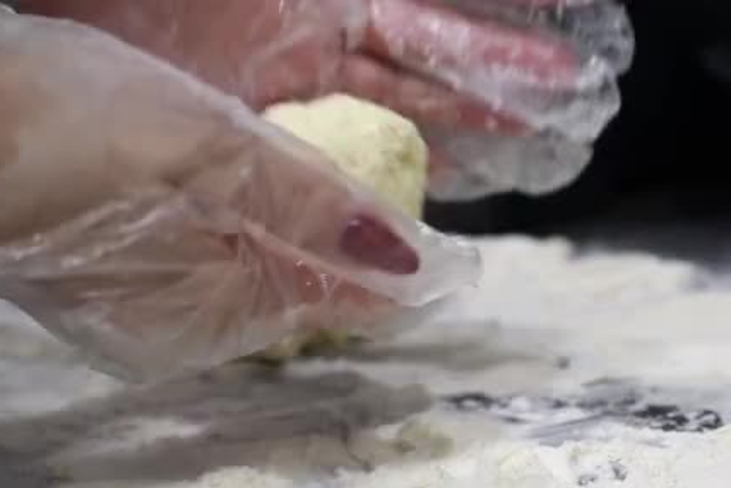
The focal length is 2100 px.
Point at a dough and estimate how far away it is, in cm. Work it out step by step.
Pixel: (365, 163)
Edge pixels: (317, 351), (372, 105)
Apparent size = √((372 - 317)² + (351 - 105)²) = 252 px
Physical size ≈ 5.0 cm
Distance from the camera = focal length × physical size / apparent size = 2100 × 5.0 / 252 = 41.7 cm
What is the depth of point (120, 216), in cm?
36.5
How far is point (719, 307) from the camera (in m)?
0.480
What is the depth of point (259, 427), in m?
0.417
